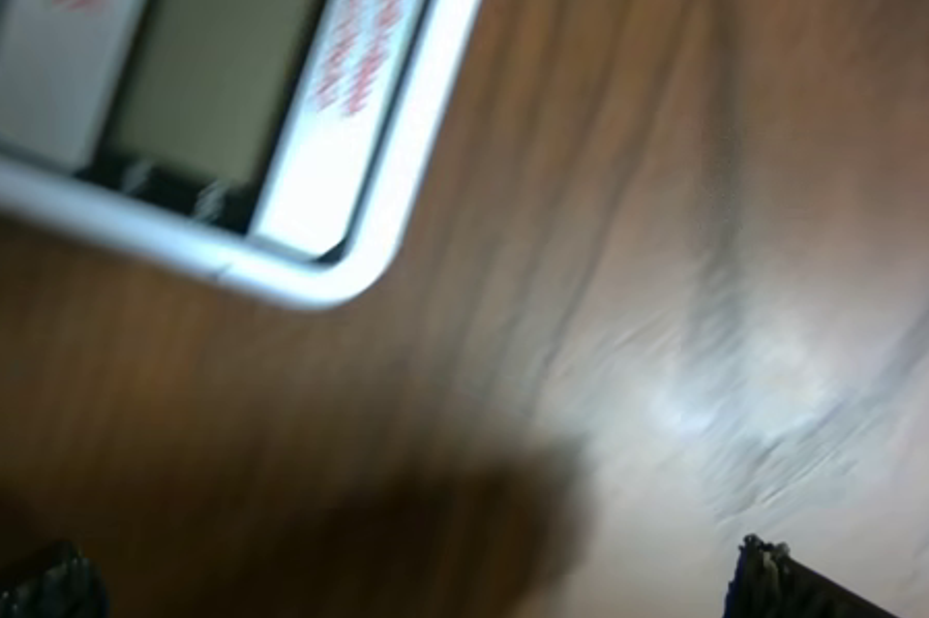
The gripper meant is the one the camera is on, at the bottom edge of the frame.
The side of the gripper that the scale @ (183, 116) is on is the left.
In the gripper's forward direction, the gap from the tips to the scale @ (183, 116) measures 3.1 cm.
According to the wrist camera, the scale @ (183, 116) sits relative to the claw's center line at 6.0 cm up.
